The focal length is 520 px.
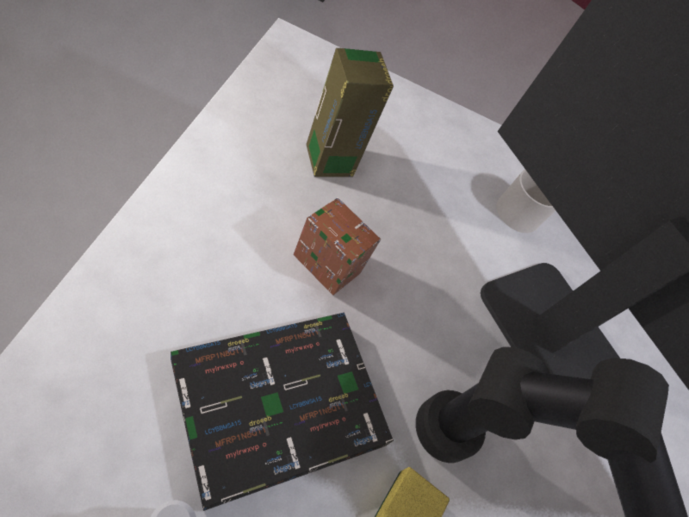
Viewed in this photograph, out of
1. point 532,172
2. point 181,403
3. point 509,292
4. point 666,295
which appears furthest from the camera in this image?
point 509,292

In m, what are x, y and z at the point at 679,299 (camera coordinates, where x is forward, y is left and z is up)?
(0.613, -0.398, -0.049)

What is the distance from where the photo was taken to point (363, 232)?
0.68 m

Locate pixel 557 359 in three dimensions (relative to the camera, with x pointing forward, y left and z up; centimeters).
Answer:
(77.0, -31.8, -15.1)

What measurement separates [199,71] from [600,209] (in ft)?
5.15

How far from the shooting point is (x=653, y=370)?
466 mm

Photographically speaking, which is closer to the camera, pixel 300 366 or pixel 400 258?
pixel 300 366

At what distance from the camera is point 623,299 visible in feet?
2.12

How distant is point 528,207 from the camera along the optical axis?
85.5 centimetres

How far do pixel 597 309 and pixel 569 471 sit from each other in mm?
220

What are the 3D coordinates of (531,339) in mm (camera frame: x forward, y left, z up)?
(776, -281, -122)

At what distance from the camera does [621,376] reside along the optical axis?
0.46 meters

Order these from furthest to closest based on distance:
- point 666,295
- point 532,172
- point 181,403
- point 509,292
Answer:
point 509,292, point 532,172, point 666,295, point 181,403

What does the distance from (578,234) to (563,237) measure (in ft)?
0.74

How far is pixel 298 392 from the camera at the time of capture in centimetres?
61.4

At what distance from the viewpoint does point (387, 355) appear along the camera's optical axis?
2.317 ft

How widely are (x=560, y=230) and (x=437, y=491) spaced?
1.783 feet

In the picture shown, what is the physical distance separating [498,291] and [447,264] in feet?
0.29

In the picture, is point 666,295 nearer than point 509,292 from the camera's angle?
Yes

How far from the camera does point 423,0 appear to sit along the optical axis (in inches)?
99.61

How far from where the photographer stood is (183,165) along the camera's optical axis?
2.549ft

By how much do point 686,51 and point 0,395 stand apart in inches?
32.03

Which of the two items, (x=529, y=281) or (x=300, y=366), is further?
(x=529, y=281)
